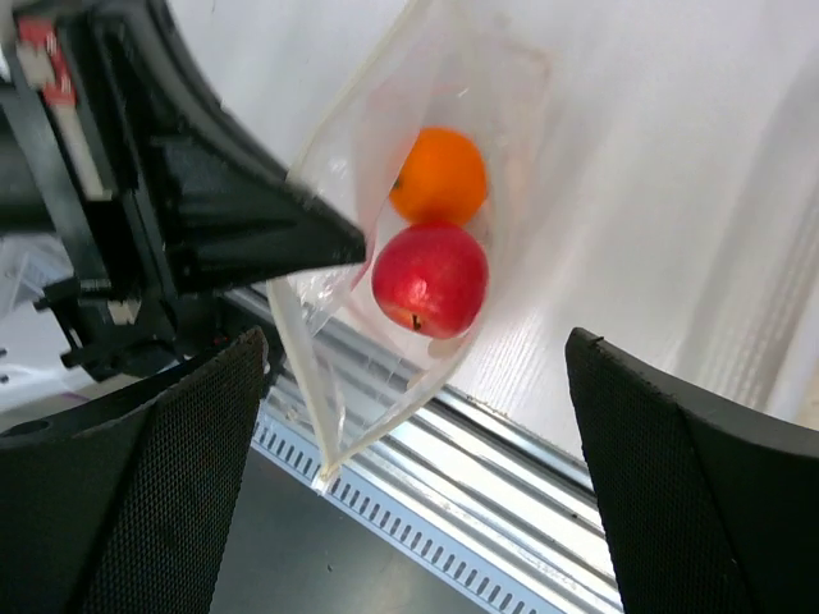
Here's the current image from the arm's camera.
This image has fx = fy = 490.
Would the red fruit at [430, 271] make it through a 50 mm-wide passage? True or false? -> false
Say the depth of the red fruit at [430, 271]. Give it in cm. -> 32.1 cm
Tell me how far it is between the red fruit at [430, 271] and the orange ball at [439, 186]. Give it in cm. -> 7.7 cm
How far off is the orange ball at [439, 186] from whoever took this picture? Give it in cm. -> 36.2 cm
